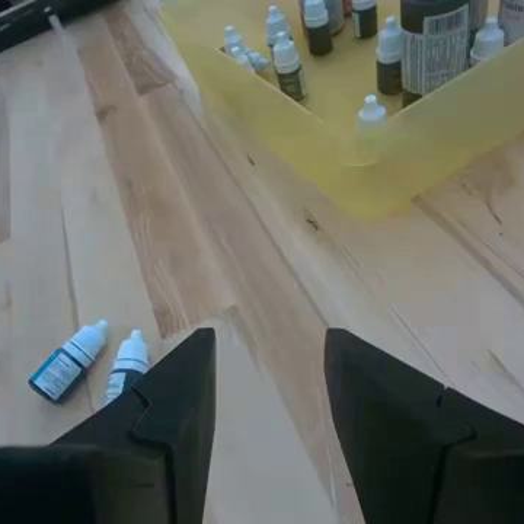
**Question:** If I tell someone standing where the camera is to look right of the white cap near (384, 48) to find the small whitish food coloring bottle near (131, 363), is that correct advice?
**Answer:** no

**Question:** If this photo were flipped left to right, which half would the small whitish food coloring bottle near (131, 363) appear in, left or right?
**Answer:** right

**Question:** From the camera's perspective, should a hand pushing the white cap near (384, 48) sideways away from the gripper start on its left or right side?
**Answer:** left

